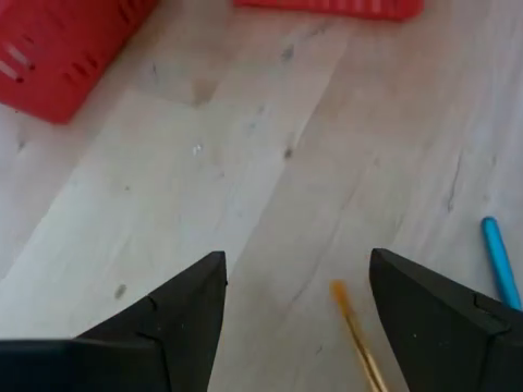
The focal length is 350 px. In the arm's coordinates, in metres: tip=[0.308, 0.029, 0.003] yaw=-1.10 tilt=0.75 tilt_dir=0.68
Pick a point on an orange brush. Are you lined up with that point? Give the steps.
Orange brush: pixel (357, 338)
Spot straight below the gripper: (300, 271)
Offset right in the picture ≈ 0.018 m
Offset up in the picture ≈ -0.022 m
Picture right, in the arm's axes = (cos(yaw), sin(yaw)) = (cos(-1.10), sin(-1.10)) = (0.454, -0.891)
Picture up, in the arm's axes = (-sin(yaw), cos(yaw)) = (0.891, 0.454)
Move = offset right × picture right + offset up × picture up = 0.018 × (0.454, -0.891) + (-0.022) × (0.891, 0.454) = (-0.011, -0.026) m
New position = tip + move = (0.308, 0.029) + (-0.011, -0.026) = (0.297, 0.003) m
Length of the move = √((-0.011)² + (-0.026)²) = 0.028 m
Lined up (within 0.02 m)? 0.028 ≥ 0.02, so no
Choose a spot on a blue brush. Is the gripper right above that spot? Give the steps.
Blue brush: pixel (500, 261)
Spot straight below the gripper: (300, 271)
Offset right in the picture ≈ 0.063 m
Offset up in the picture ≈ 0.000 m
Picture right, in the arm's axes = (cos(yaw), sin(yaw)) = (cos(-1.10), sin(-1.10)) = (0.454, -0.891)
Picture up, in the arm's axes = (-sin(yaw), cos(yaw)) = (0.891, 0.454)
Move = offset right × picture right + offset up × picture up = 0.063 × (0.454, -0.891) + 0.000 × (0.891, 0.454) = (0.029, -0.056) m
New position = tip + move = (0.308, 0.029) + (0.029, -0.056) = (0.337, -0.027) m
Length of the move = √(0.029² + (-0.056)²) = 0.063 m
Lined up (within 0.02 m)? 0.063 ≥ 0.02, so no
